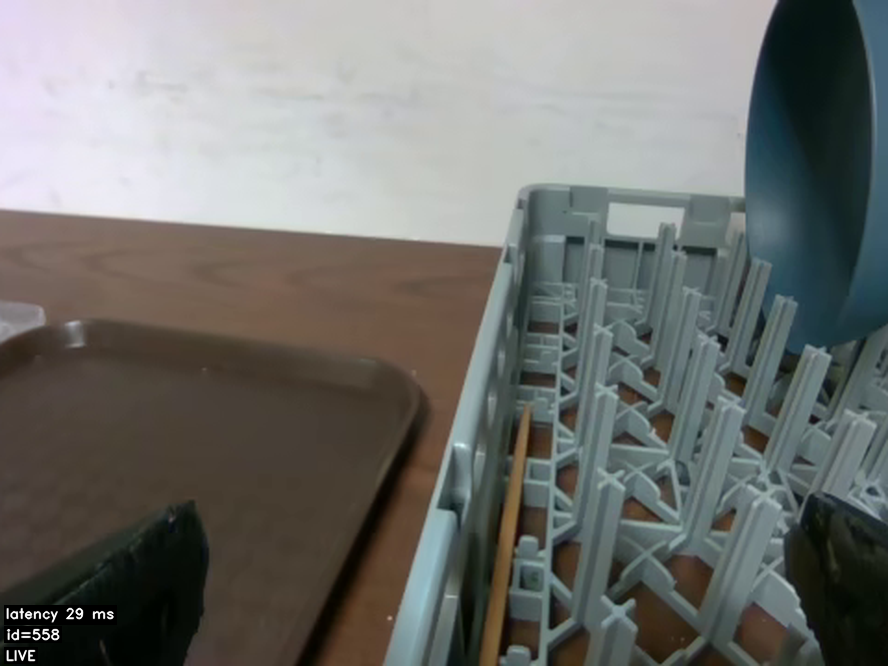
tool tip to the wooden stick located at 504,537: 19.2 cm.
